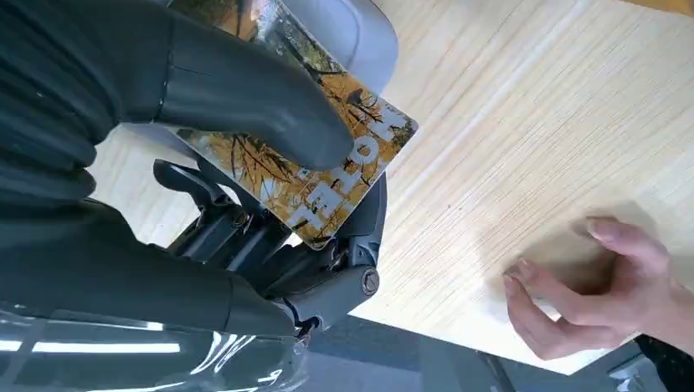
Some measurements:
### Taking the surface at x=254, y=179 as the reference, how far behind it is the surface at x=595, y=173 in depth?
Options: 6.9 centimeters | 12.3 centimeters
12.3 centimeters

### Tell me how far into the scene the surface at x=520, y=223 sits, measured from the camera.
Options: 14.1 centimeters | 26.9 centimeters
26.9 centimeters

### How far does the surface at x=506, y=48 lie from the point of view of this shot?
Options: 18.3 centimeters | 8.7 centimeters
18.3 centimeters

### Range to the surface at x=620, y=270?
Options: 55.3 centimeters | 27.9 centimeters
27.9 centimeters

### dist the surface at x=676, y=316 to the surface at x=506, y=48?
Options: 24.3 centimeters | 52.0 centimeters
24.3 centimeters

### What's the range from the camera to the surface at x=608, y=150?
Options: 39.5 centimeters | 13.8 centimeters | 23.4 centimeters | 66.7 centimeters
23.4 centimeters

### Roughly how far is the surface at x=254, y=179 from the surface at x=595, y=173 in the actual scene?
Options: 23.5 centimeters | 82.3 centimeters | 153.8 centimeters | 44.0 centimeters
23.5 centimeters

### How much is the distance from the surface at x=620, y=270 to the surface at x=608, y=150?
Options: 10.8 centimeters | 2.3 centimeters | 5.0 centimeters | 23.2 centimeters
10.8 centimeters

